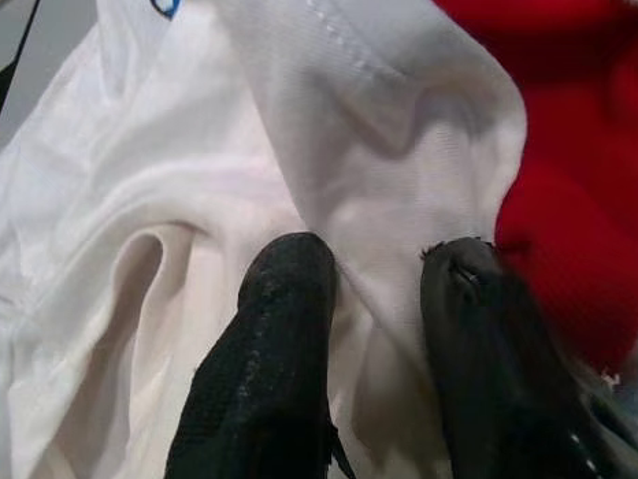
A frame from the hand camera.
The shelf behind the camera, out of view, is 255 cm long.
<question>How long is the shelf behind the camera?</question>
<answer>255 cm</answer>
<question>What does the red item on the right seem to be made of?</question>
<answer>It seems to be made of soft fabric.</answer>
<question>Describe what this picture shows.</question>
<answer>Two dark gripper fingers reach over rumpled white fabric, with a red piece of fabric on the right.</answer>
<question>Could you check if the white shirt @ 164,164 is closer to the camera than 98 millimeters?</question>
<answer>No.</answer>
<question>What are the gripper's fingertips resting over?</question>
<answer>Crumpled white cloth</answer>
